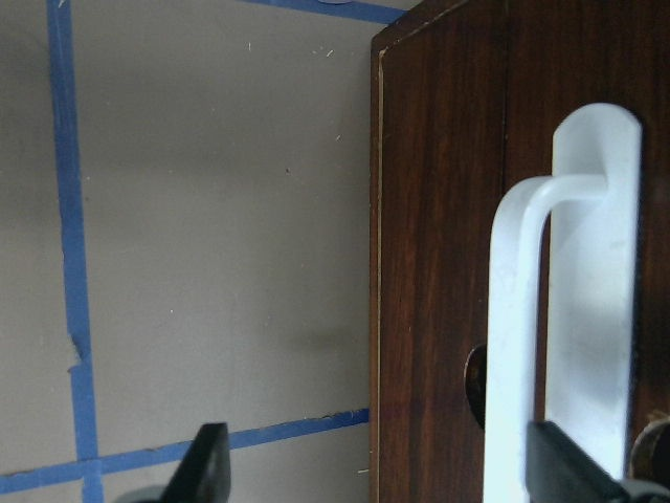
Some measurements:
Need to know how much deeper pixel (312, 413) is than pixel (607, 224). Reply in plain English.
Answer: That's about 15.6 centimetres.
which is nearer, pixel (210, 65) or pixel (333, 449)
Reply in plain English.
Answer: Pixel (210, 65) is closer to the camera.
How far into the scene is pixel (532, 266), counting from the camera? Reply in plain English.
Answer: Around 13.5 centimetres.
Checking: how far is pixel (179, 184) from my camera right now? Reply in plain English.
Answer: That's 25.2 centimetres.
Pixel (179, 184) is how far from pixel (607, 224)? Reply in plain English.
Answer: It comes to 19.7 centimetres.
